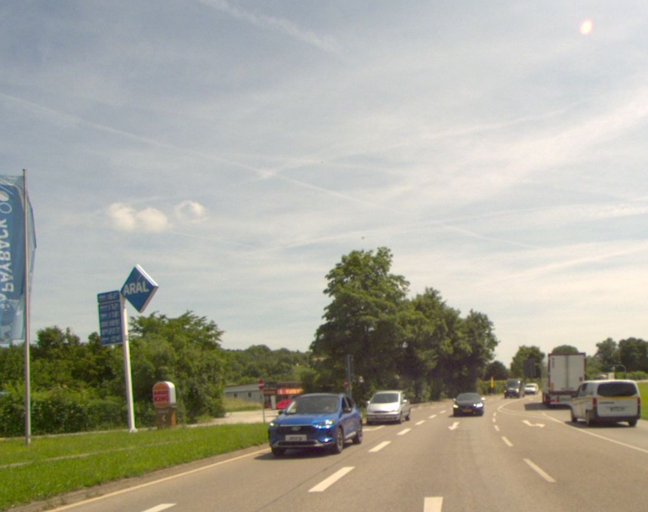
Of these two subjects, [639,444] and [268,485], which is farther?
[639,444]

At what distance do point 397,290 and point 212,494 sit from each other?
41021 mm

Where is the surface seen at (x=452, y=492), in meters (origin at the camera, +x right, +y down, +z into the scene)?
(2.10, 3.78, 8.19)

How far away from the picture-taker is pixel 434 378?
61025 millimetres

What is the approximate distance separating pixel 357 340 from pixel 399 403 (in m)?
20.1

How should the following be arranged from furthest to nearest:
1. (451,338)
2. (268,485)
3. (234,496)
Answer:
(451,338)
(268,485)
(234,496)

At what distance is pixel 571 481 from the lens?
27.1 feet

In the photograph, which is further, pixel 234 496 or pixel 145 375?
pixel 145 375

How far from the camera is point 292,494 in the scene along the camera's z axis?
9.01 meters

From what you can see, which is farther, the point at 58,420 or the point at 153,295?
the point at 58,420

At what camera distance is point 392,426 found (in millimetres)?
24783

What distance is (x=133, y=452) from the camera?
53.3ft

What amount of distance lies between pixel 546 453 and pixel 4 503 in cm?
1088

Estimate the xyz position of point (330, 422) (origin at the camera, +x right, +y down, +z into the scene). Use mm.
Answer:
(182, 4244, 13940)

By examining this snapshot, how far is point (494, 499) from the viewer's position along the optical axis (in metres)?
7.37

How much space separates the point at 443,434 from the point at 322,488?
1129 cm

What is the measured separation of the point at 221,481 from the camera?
11.2 meters

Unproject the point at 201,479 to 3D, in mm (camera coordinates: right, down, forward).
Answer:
(-2605, 4746, 11636)

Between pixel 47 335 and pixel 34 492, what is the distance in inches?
1936

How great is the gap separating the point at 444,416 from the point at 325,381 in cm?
2231

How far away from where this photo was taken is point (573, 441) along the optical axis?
14415 mm

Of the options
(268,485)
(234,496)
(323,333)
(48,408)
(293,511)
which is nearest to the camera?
(293,511)

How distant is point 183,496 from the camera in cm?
969
